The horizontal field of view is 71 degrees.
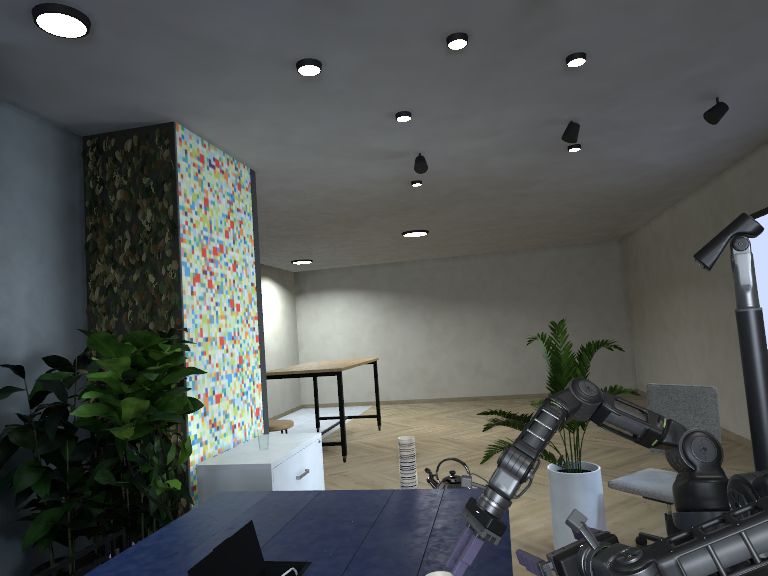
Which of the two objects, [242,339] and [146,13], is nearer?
[146,13]

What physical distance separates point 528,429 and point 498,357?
916.6 centimetres

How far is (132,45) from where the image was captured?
2449 millimetres

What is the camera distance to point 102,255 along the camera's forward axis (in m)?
3.327

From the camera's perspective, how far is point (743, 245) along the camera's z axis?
1212 mm

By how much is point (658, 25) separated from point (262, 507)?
112.38 inches

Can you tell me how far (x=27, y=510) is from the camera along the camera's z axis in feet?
9.229

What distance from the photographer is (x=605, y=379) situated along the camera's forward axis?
981.6cm

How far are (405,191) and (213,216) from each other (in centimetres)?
223.6

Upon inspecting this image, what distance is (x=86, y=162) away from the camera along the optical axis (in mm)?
3394

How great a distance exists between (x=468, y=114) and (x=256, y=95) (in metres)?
1.365

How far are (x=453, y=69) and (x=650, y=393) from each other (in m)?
2.320

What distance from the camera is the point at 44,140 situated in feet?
10.287

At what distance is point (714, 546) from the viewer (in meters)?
0.726

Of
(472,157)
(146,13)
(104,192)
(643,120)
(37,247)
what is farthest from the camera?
(472,157)

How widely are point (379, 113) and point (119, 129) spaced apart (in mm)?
1628

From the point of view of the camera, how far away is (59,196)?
3209mm

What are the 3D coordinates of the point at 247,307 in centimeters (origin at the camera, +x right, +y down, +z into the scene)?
(-102.5, 14.6, 404.7)

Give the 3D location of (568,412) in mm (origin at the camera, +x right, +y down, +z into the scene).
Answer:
(469, 316, 1369)

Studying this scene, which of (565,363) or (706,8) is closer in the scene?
(706,8)

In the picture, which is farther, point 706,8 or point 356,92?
point 356,92

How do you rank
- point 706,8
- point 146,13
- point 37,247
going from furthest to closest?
point 37,247 → point 706,8 → point 146,13

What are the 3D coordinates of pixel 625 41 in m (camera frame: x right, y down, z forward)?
(1.225, -1.250, 2.732)
